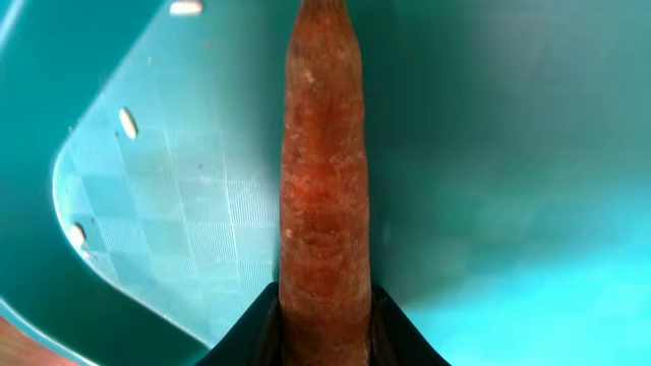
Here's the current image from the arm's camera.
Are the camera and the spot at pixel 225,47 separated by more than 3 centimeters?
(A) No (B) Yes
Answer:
B
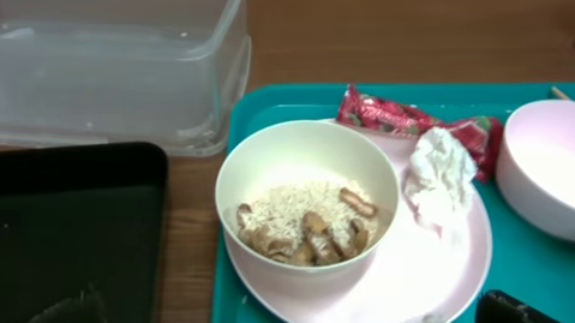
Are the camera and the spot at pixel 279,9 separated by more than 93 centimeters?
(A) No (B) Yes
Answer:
A
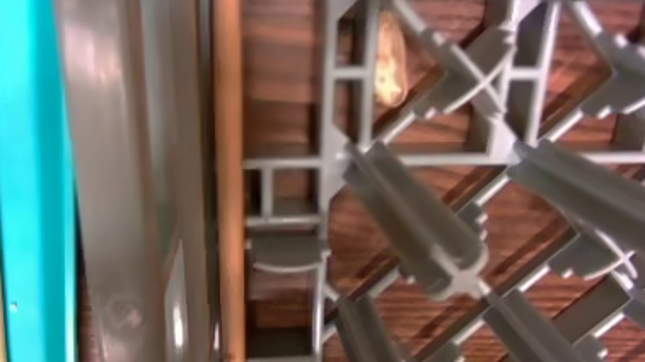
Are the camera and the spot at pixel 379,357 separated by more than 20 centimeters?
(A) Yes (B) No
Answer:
B
